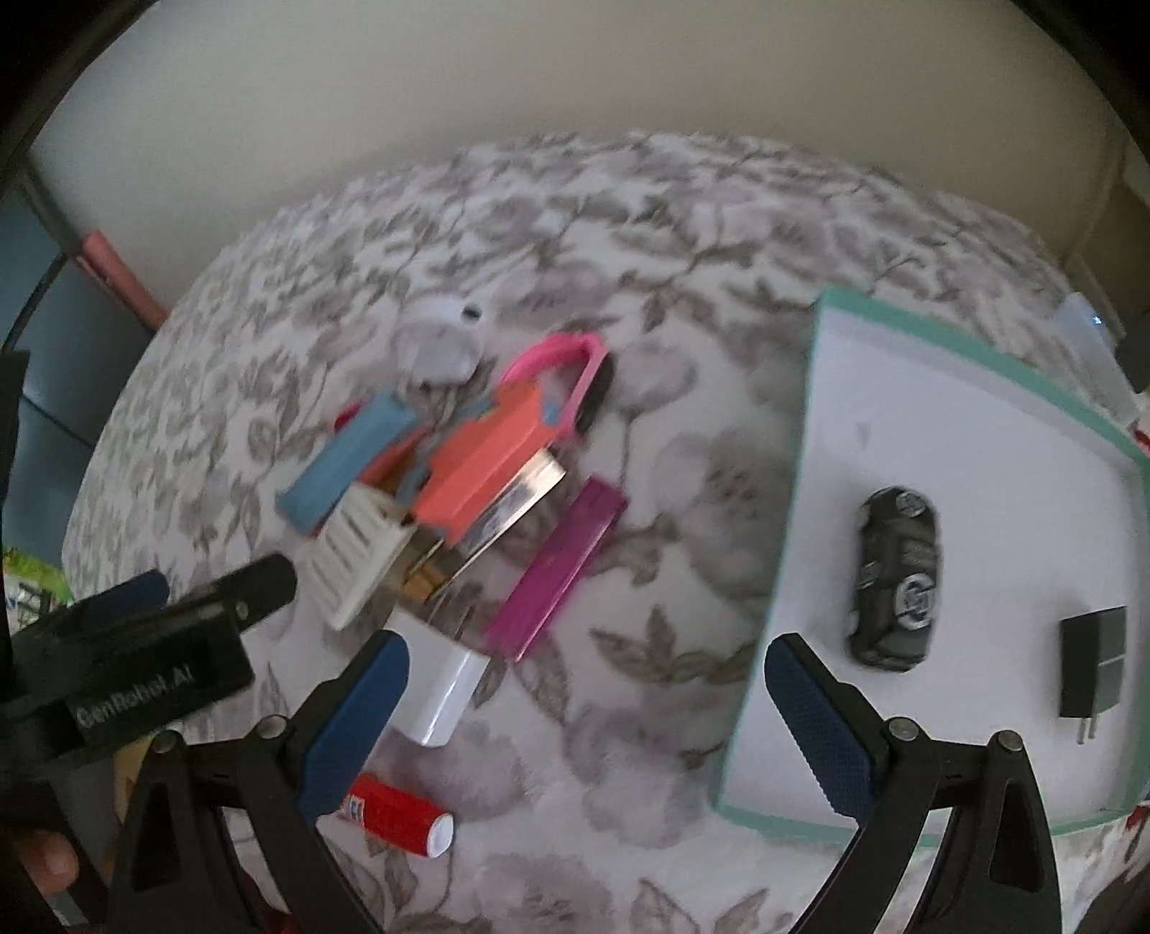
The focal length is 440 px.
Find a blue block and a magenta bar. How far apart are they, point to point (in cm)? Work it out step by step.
Blue block: at (346, 460), depth ≈ 15.0 cm
Magenta bar: at (558, 568), depth ≈ 17.4 cm
Offset in the image plane ≈ 9.0 cm
Depth offset = 17.4 - 15.0 = 2.4 cm
Straight-line distance = √(offset in the image plane² + depth offset²) = √(9.0² + 2.4²) = 9.3 cm
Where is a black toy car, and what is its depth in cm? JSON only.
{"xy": [895, 575], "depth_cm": 12.6}
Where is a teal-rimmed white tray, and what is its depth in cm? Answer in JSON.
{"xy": [806, 547], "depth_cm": 16.4}
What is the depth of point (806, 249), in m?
0.229
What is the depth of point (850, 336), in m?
0.194
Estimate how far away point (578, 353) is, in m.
0.212
